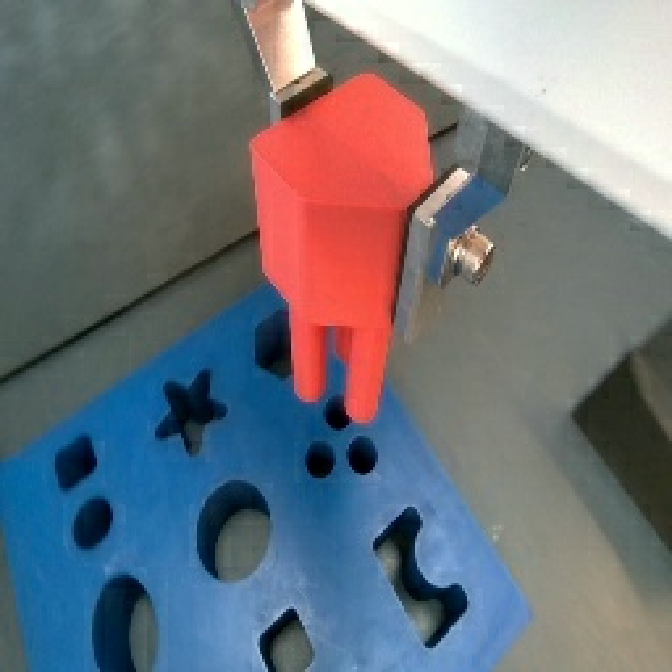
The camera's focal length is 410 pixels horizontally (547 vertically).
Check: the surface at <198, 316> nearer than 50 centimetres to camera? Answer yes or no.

yes

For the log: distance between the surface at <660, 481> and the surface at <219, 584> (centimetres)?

Roughly 28.7 centimetres.

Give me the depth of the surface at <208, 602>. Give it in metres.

Roughly 0.221 metres.

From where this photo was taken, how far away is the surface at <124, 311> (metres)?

About 0.355 metres from the camera.

